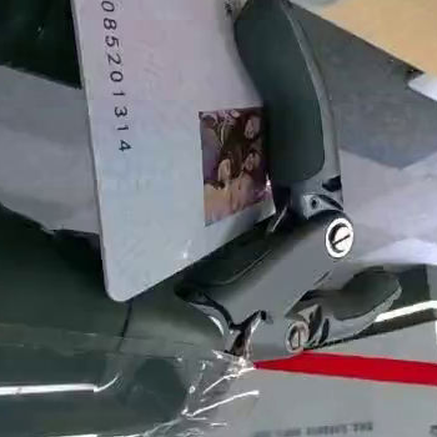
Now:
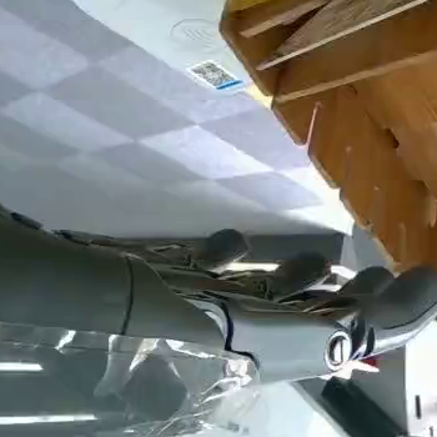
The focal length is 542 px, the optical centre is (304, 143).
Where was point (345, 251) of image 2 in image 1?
[432, 282]
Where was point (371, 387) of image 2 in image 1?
out of view
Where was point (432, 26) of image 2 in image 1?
out of view
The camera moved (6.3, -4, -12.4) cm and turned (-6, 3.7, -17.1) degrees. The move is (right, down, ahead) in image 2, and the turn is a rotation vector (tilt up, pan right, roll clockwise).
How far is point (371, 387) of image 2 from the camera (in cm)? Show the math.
Match in image 1: out of view, so can't triangulate
Depth by eye: about 123.7 cm
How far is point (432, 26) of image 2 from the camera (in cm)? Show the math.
Match in image 1: out of view, so can't triangulate
Depth by eye: about 16.7 cm
